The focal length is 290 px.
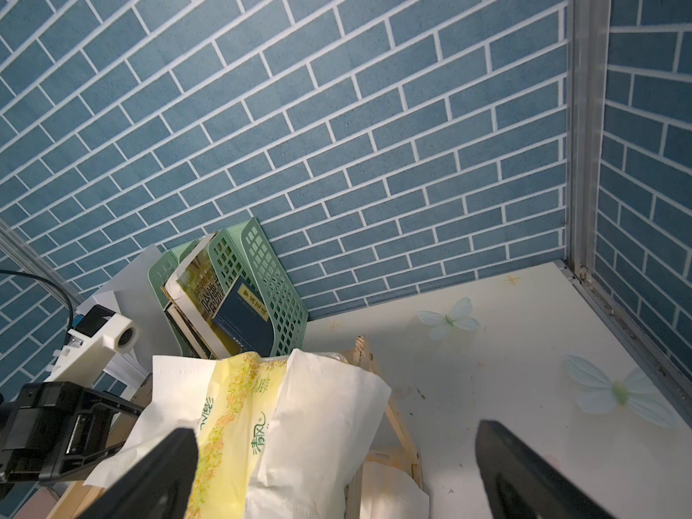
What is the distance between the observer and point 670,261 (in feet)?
1.308

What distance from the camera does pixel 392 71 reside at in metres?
0.466

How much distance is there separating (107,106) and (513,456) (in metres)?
0.707

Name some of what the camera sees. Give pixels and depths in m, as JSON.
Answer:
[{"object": "green organizer", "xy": [268, 269], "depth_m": 0.609}, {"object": "books", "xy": [241, 311], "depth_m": 0.581}]

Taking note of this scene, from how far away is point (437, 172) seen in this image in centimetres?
54.3

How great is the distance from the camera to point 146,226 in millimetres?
636

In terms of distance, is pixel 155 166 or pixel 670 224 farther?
pixel 155 166

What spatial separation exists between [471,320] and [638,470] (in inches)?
10.52

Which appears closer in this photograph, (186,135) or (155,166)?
(186,135)

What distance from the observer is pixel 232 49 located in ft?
1.494

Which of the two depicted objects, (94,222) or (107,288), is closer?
(107,288)

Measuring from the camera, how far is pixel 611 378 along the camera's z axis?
40.6 centimetres

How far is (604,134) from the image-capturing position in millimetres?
466

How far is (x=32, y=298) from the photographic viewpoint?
0.682 meters

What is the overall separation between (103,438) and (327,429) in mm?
220

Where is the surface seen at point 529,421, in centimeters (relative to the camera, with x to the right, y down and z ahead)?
(24.2, 20.2, 39.8)

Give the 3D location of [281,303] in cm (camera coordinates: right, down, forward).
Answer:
(-14.4, 9.2, 63.3)

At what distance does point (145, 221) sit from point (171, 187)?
0.119m
